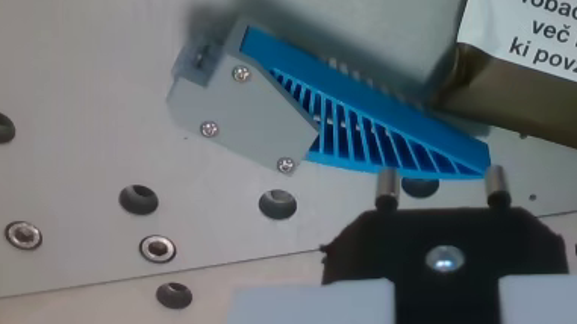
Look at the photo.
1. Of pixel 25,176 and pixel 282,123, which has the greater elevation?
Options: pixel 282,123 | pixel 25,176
pixel 282,123
